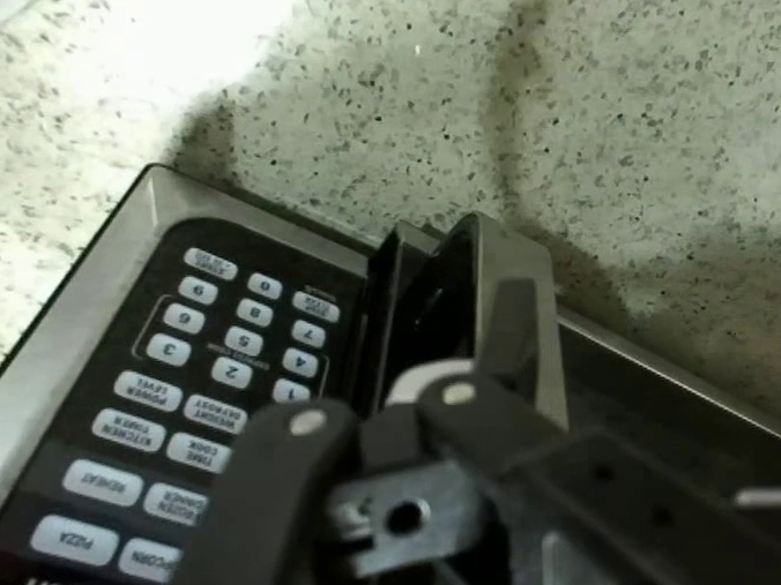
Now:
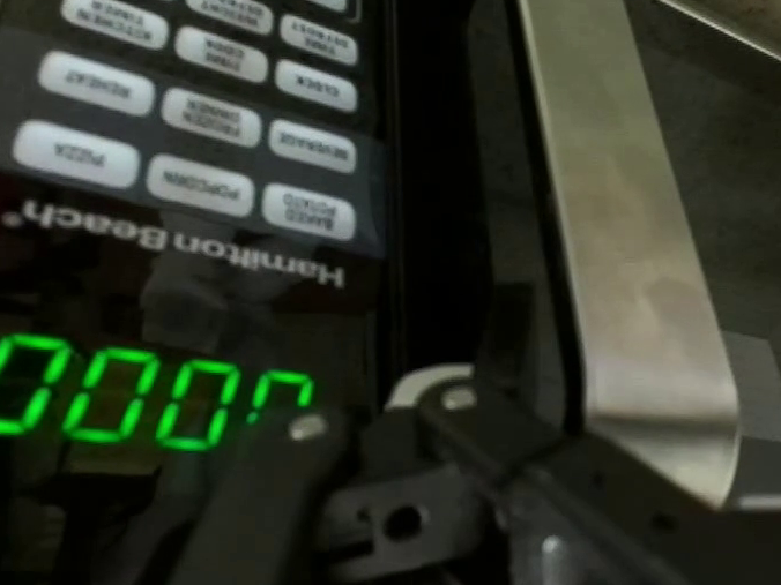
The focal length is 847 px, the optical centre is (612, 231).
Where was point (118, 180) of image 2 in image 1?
[99, 560]
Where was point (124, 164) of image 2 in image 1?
[106, 546]
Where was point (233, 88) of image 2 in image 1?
[202, 480]
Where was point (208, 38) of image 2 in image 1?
[193, 440]
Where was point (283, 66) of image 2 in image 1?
hidden
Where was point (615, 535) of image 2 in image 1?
on the gripper
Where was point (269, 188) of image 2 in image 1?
hidden
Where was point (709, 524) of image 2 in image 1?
on the gripper
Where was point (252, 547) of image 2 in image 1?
on the gripper
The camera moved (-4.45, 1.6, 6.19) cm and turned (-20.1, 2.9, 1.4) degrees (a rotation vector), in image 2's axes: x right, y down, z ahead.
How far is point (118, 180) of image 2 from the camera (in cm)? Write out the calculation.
In image 1: (99, 560)
Lens distortion: small
Corrected for the turn = (99, 560) rotated by (20.1, -2.9, -1.4) degrees = (83, 265)
Parallax in y = 265 - 180 = 85 px
Pixels from centre = 265 - 231 = 34 px
Depth = (focal length * move down - pixels from centre * move ahead) / parallax = (847 * 1.6 - 34 * 6.19) / 85 = (1355.2 - 210.46) / 85 = 1144.74 / 85 = 13.5 cm
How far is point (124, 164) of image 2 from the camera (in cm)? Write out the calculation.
In image 1: (106, 546)
Lens distortion: small
Corrected for the turn = (106, 546) rotated by (20.1, -2.9, -1.4) degrees = (86, 252)
Parallax in y = 252 - 164 = 88 px
Pixels from centre = 252 - 231 = 21 px
Depth = (focal length * move down - pixels from centre * move ahead) / parallax = (847 * 1.6 - 21 * 6.19) / 88 = (1355.2 - 129.99) / 88 = 1225.21 / 88 = 13.9 cm
